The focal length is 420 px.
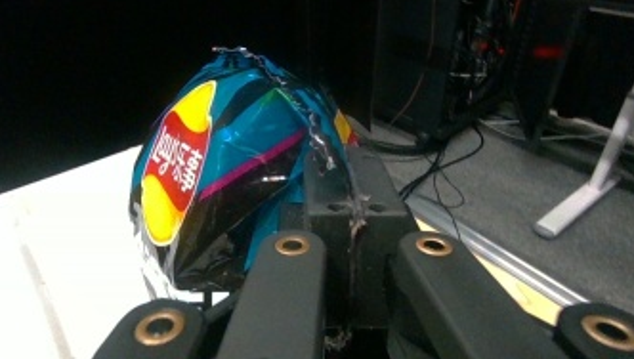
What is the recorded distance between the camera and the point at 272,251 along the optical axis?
0.073 meters

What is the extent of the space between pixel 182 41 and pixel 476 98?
4.186ft

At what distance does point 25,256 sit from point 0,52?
883 millimetres

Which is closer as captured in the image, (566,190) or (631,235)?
(631,235)

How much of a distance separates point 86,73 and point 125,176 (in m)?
0.797

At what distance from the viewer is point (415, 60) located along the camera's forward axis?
1.549 m

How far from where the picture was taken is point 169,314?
59mm

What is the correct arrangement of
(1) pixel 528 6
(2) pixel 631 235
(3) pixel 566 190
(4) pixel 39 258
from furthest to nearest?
(1) pixel 528 6, (3) pixel 566 190, (2) pixel 631 235, (4) pixel 39 258

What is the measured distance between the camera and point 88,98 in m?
1.244

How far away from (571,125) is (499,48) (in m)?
0.469

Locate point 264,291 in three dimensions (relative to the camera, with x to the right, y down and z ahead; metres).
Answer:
(-0.008, 0.017, 0.063)

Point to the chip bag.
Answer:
(218, 182)

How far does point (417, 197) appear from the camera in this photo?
1.485 metres

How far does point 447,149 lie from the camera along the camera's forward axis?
179.6 cm

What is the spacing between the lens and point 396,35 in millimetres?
1522

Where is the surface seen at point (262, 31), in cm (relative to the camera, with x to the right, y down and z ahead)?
(-20.2, -54.9, 150.8)

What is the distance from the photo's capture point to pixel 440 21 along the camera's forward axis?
1426mm

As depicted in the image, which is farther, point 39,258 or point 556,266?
point 556,266
